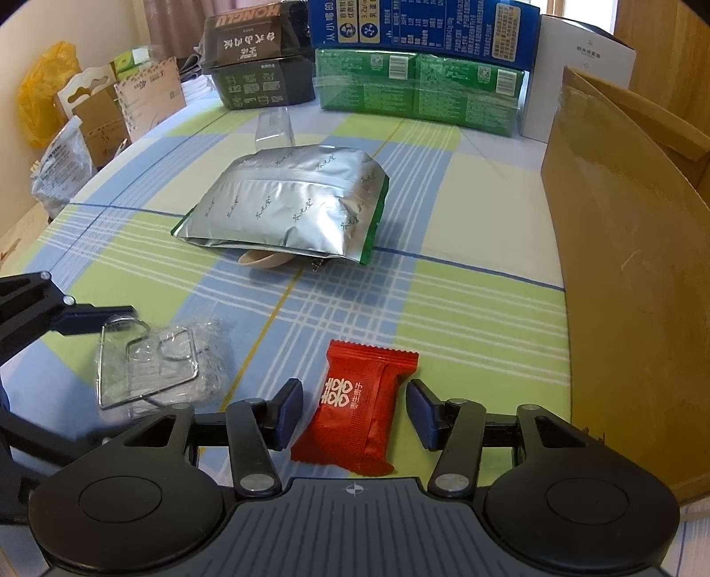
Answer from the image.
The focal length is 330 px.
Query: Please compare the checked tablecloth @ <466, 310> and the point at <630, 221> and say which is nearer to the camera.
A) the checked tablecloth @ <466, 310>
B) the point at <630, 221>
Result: B) the point at <630, 221>
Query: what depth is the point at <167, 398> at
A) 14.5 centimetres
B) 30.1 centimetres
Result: A) 14.5 centimetres
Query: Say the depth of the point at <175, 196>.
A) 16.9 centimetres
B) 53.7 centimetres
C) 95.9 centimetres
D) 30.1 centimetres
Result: D) 30.1 centimetres
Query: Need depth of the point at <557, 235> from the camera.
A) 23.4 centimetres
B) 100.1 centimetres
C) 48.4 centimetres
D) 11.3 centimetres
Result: A) 23.4 centimetres
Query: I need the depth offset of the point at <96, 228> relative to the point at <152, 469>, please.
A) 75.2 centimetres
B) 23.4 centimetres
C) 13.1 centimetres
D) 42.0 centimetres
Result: B) 23.4 centimetres
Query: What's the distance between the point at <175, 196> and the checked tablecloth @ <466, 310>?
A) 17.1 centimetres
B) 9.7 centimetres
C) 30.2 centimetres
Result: C) 30.2 centimetres
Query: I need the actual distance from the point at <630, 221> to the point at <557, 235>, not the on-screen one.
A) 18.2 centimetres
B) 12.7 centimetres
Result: B) 12.7 centimetres
